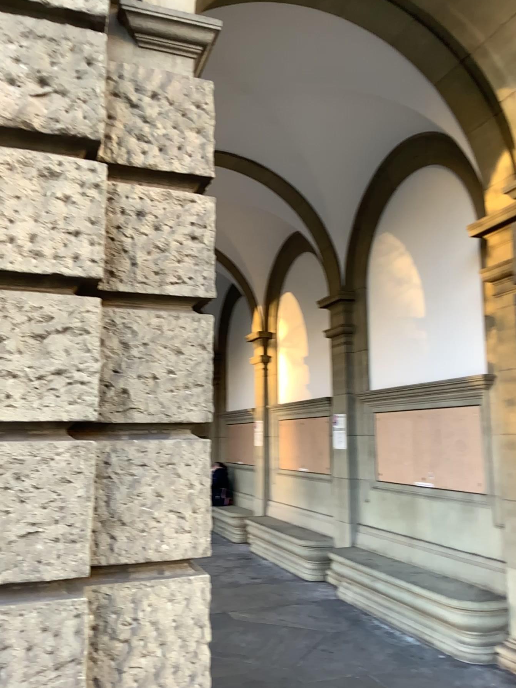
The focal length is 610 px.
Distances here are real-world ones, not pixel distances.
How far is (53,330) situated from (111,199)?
56 centimetres

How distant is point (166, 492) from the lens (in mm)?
2320

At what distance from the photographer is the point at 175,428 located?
2369 millimetres

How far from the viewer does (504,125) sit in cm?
437

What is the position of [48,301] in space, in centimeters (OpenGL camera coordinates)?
(-72, 15, -211)

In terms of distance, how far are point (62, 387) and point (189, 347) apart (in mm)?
533

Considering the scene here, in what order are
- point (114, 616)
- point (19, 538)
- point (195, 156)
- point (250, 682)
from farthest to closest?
point (250, 682) > point (195, 156) > point (114, 616) > point (19, 538)

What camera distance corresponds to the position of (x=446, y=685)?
417 cm

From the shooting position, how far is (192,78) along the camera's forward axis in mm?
2624

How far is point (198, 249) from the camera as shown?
98.1 inches

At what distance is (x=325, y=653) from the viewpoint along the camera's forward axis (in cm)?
471

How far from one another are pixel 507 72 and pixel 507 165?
2.05 feet

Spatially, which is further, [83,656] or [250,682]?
[250,682]

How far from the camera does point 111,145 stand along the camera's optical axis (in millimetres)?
2376

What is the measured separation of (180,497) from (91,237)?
1026mm

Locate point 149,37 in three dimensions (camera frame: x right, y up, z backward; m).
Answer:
(-0.46, 1.29, -2.59)

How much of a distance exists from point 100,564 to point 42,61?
1.83 metres

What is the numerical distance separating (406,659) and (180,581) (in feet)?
10.1

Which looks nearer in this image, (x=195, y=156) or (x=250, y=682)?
(x=195, y=156)

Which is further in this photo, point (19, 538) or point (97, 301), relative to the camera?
point (97, 301)

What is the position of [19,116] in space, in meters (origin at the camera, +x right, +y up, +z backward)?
(-0.84, 0.80, -2.15)

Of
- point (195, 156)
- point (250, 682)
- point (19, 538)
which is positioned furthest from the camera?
point (250, 682)

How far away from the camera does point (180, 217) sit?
2.49 meters
